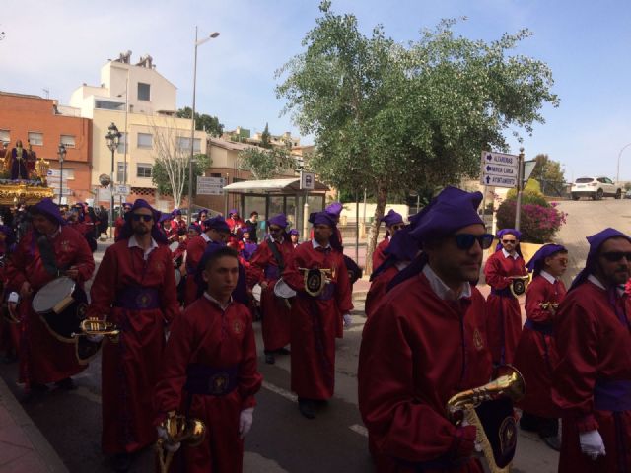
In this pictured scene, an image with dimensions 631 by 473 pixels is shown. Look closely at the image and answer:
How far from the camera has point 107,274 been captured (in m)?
4.43

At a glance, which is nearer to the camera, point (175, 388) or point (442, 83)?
point (175, 388)

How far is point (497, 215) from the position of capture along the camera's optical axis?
17469 millimetres

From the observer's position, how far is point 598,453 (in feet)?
9.09

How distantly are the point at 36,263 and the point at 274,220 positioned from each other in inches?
135

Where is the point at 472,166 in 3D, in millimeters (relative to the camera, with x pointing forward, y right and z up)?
(14359, 4357, 1953)

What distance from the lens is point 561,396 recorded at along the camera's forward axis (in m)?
2.97

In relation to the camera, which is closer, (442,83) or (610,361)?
(610,361)

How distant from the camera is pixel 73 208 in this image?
627 inches

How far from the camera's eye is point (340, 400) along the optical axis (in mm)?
5934

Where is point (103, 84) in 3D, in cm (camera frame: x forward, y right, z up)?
(5991, -2456, 1761)

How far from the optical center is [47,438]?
481cm

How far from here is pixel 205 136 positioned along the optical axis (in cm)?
5206

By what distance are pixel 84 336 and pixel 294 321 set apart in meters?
2.13

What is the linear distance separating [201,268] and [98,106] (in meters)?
56.8

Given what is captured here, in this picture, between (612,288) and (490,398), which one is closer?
(490,398)

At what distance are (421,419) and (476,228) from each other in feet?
2.61

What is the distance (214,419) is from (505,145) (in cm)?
1358

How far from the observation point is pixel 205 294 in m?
3.40

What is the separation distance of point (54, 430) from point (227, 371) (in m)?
2.79

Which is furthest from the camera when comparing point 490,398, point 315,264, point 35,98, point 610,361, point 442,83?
point 35,98

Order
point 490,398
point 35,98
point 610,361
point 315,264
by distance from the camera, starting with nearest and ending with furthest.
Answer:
point 490,398 → point 610,361 → point 315,264 → point 35,98

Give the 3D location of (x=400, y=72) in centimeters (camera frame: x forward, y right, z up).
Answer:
(1379, 227, 437)
